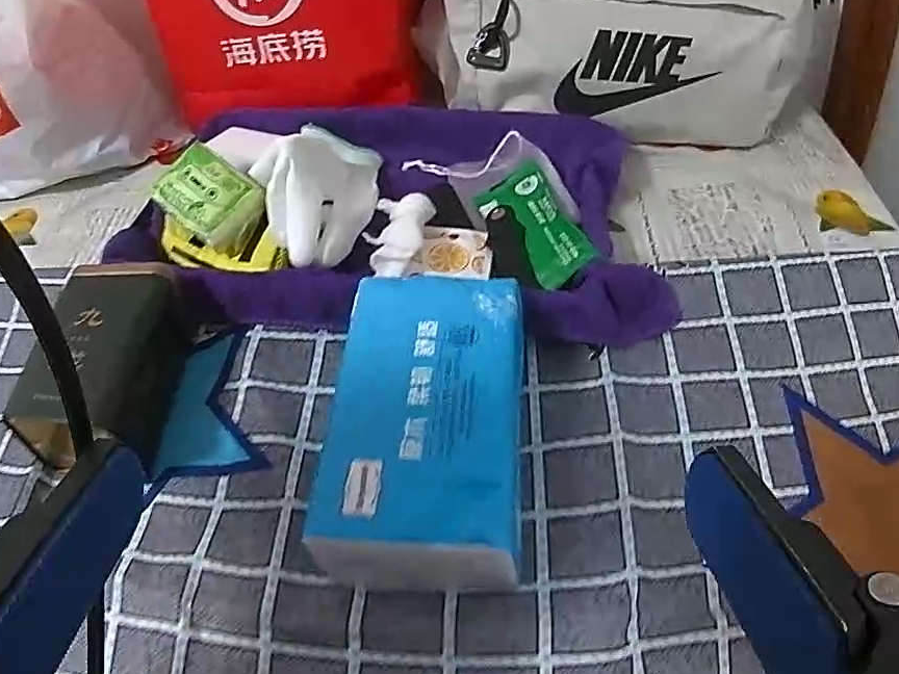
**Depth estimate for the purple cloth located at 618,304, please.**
about 36.5 centimetres

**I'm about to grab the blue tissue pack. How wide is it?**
about 8.6 centimetres

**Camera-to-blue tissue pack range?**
about 26.1 centimetres

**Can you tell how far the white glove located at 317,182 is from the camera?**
about 42.1 centimetres

